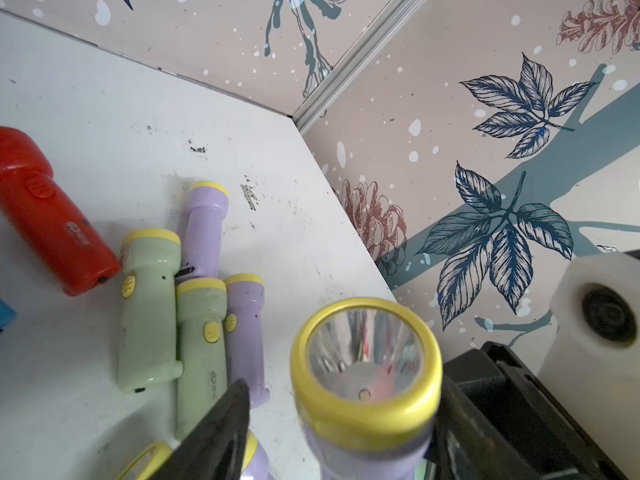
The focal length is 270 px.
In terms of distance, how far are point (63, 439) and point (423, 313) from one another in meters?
0.652

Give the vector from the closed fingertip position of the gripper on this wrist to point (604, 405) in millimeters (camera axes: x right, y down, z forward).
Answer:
(108, 15, 6)

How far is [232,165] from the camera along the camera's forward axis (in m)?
0.443

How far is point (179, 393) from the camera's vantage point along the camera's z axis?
0.743 feet

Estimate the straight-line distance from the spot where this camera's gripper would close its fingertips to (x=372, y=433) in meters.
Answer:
0.032

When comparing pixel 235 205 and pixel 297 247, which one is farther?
pixel 297 247

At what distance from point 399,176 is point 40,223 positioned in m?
0.612

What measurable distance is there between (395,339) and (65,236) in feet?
0.802

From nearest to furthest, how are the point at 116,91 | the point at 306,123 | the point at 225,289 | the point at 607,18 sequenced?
1. the point at 225,289
2. the point at 116,91
3. the point at 607,18
4. the point at 306,123

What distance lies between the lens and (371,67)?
651mm

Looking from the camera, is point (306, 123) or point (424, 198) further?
point (306, 123)

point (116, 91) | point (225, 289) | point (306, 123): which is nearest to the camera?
point (225, 289)

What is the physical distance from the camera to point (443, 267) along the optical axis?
2.067 feet

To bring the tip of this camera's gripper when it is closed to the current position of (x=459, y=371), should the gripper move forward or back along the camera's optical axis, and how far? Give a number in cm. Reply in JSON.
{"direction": "forward", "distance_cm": 3.8}

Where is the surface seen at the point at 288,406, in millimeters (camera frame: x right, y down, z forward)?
(-34, 173, 307)

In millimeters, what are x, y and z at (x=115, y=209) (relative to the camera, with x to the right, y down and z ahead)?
(-201, -28, 283)

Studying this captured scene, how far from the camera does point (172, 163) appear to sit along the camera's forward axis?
36.1 cm

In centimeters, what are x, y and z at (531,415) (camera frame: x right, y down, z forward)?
(9.7, 7.5, 11.7)

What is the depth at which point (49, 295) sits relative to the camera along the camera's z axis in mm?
218

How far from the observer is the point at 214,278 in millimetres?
283

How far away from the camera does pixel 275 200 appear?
0.480m

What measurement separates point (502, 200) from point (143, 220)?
623 mm

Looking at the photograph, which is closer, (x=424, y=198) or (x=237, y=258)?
(x=237, y=258)

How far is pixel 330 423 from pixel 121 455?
0.711 feet

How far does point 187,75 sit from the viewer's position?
1.649 ft

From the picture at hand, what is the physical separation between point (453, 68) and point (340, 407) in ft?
2.235

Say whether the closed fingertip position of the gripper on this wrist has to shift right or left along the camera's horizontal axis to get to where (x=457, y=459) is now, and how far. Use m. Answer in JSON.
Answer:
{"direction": "right", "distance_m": 0.033}
